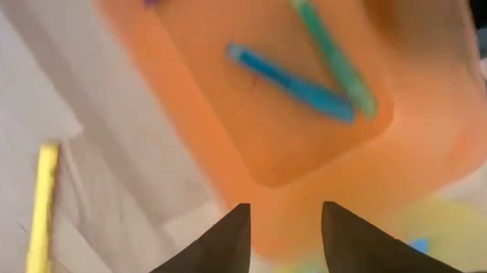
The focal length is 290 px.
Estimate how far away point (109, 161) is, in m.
0.188
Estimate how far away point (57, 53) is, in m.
0.166
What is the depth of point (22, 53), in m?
0.164
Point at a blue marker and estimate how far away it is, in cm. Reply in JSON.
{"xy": [290, 82], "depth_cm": 17.7}
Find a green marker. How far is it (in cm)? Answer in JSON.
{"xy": [335, 56], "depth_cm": 17.6}
